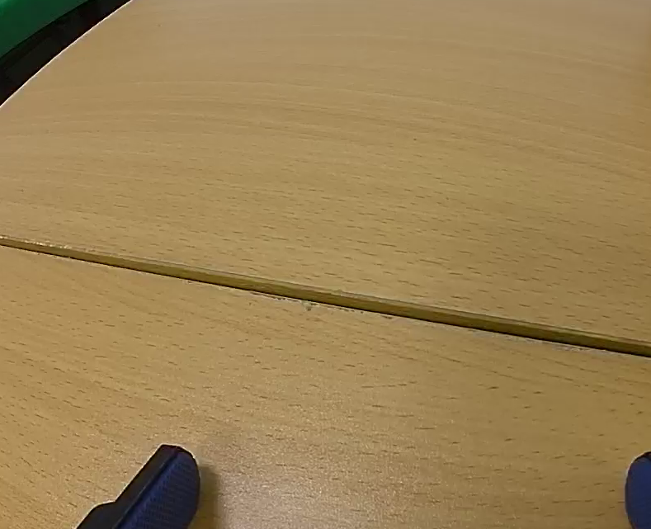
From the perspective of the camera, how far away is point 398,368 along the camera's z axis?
0.423ft

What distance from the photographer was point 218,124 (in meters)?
0.21

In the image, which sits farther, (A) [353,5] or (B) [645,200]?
(A) [353,5]

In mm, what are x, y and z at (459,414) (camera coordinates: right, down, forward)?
(33, 37, 118)

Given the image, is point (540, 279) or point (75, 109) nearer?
point (540, 279)

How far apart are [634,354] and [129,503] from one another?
0.13 m

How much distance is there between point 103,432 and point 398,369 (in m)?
0.08

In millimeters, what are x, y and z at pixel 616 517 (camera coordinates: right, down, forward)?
(66, 59, 93)

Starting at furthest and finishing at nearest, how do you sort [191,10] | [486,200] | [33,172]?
[191,10] > [33,172] > [486,200]

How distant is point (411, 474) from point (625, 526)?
0.177 feet

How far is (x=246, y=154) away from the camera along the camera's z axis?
197 mm

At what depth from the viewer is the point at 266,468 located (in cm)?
11.6

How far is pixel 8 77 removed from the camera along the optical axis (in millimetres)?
710

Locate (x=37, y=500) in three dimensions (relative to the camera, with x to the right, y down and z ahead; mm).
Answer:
(-84, 63, 116)

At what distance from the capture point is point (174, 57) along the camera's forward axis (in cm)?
27.2

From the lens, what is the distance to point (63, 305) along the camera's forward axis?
160 millimetres

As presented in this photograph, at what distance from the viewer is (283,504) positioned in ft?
0.36

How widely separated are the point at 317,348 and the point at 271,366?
1.3cm

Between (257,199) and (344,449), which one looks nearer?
(344,449)

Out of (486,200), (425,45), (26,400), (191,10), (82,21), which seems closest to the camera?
(26,400)

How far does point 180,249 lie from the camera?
168mm

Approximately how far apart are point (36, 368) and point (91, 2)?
3.041 feet

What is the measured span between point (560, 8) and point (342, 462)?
309 mm
